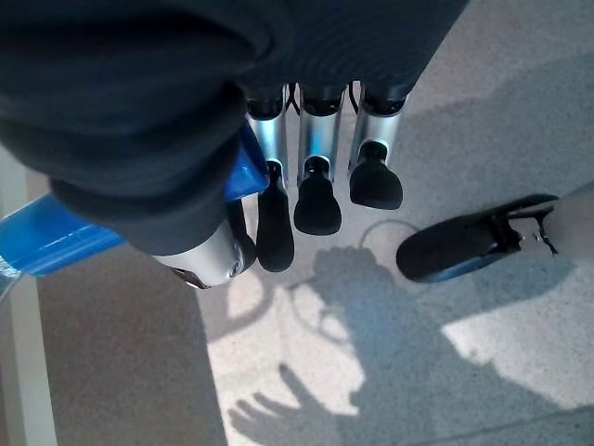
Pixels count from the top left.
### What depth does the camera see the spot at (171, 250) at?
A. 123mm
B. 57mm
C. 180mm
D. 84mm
D

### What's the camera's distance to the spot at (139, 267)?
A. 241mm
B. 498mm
B

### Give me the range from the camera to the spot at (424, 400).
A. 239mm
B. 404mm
B

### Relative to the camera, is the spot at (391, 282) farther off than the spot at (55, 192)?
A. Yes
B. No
A

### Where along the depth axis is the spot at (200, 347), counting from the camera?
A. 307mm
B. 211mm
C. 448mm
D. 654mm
C

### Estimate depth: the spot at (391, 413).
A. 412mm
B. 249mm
A

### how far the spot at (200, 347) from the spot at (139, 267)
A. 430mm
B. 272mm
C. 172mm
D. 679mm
C

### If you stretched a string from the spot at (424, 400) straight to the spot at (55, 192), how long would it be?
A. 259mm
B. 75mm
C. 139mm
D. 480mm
D

